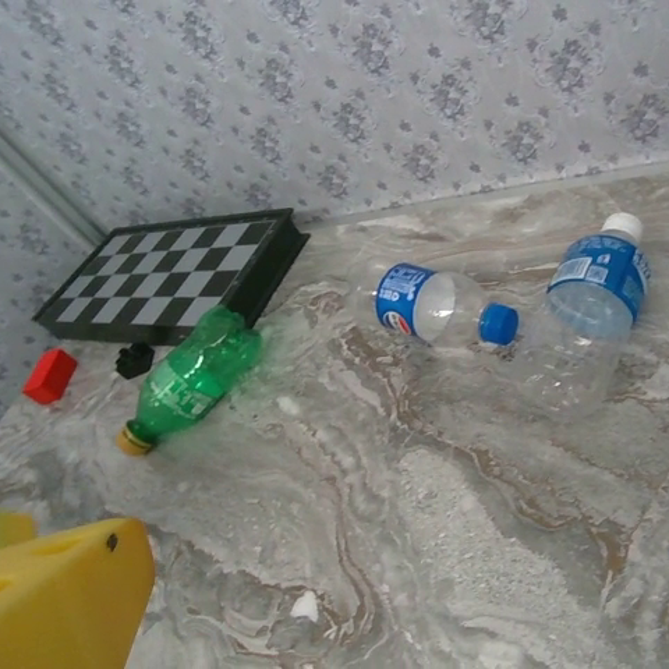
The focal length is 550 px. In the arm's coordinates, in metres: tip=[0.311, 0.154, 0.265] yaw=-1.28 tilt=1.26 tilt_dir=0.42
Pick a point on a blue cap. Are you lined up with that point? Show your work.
Blue cap: at (498, 324)
Where the gripper would land if it went straight down: below the image
Gap right in the image ~ -0.013 m
Gap up in the image ~ 0.254 m
Image right, in the arm's axes = (cos(yaw), sin(yaw)) = (cos(-1.28), sin(-1.28)) = (0.287, -0.958)
Image up, in the arm's axes = (-sin(yaw), cos(yaw)) = (0.958, 0.287)
Move = gap right * image right + gap up * image up = -0.013 * (0.287, -0.958) + 0.254 * (0.958, 0.287) = (0.240, 0.085) m
Goal = tip + move = (0.311, 0.154) + (0.240, 0.085) = (0.551, 0.239) m
Distance to move = sqrt(0.240**2 + 0.085**2) = 0.255 m
Lined up (within 0.02 m)? 0.255 >= 0.02, so no
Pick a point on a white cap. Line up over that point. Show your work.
White cap: at (625, 226)
Where the gripper would land if it went straight down: below the image
Gap right in the image ~ 0.096 m
Gap up in the image ~ 0.302 m
Image right, in the arm's axes = (cos(yaw), sin(yaw)) = (cos(-1.28), sin(-1.28)) = (0.287, -0.958)
Image up, in the arm's axes = (-sin(yaw), cos(yaw)) = (0.958, 0.287)
Move = gap right * image right + gap up * image up = 0.096 * (0.287, -0.958) + 0.302 * (0.958, 0.287) = (0.317, -0.005) m
Goal = tip + move = (0.311, 0.154) + (0.317, -0.005) = (0.628, 0.149) m
Distance to move = sqrt(0.317**2 + (-0.005)**2) = 0.317 m
Lined up already (within 0.02 m)? 0.317 >= 0.02, so no
